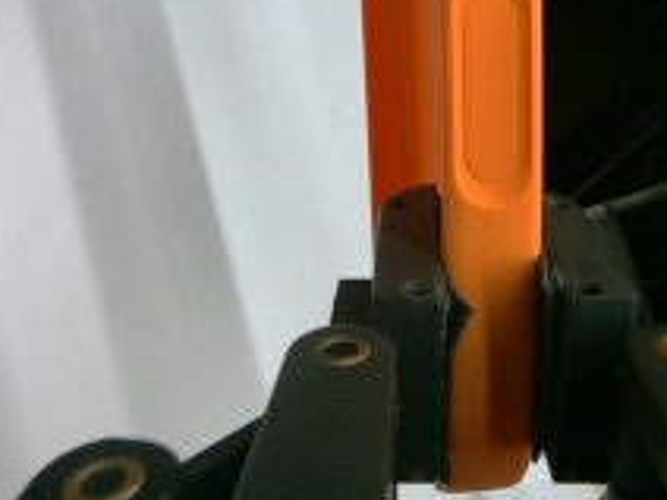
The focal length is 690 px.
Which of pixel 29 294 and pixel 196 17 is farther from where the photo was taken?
pixel 196 17

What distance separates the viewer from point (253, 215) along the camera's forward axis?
10.14 inches

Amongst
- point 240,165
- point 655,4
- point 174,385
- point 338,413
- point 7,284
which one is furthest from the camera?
point 655,4

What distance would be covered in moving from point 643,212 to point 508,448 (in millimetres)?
1666

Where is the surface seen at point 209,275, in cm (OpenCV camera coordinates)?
(-4.0, 0.8, 23.3)

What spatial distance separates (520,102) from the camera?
0.076 meters

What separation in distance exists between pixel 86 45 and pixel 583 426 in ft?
0.659

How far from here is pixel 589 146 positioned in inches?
71.87

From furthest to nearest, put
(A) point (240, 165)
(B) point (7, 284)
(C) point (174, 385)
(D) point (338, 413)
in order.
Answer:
(A) point (240, 165), (C) point (174, 385), (B) point (7, 284), (D) point (338, 413)

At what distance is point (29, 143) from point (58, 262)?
1.38 inches

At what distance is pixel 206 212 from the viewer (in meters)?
0.240

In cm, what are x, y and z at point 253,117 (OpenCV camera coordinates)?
(-3.1, -5.3, 27.6)

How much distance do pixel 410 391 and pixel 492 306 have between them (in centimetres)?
1.4

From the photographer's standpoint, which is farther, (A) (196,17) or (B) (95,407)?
(A) (196,17)

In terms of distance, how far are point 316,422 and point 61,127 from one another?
173 millimetres

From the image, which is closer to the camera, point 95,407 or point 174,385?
point 95,407

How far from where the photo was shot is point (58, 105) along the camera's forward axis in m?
0.210

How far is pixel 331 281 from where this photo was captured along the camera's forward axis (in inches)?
11.02

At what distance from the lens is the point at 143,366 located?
0.204m

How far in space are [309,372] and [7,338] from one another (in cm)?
13.3

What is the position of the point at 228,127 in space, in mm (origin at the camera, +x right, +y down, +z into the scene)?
(-39, -47, 263)

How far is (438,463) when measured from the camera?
0.084 metres

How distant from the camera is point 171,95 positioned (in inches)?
9.68
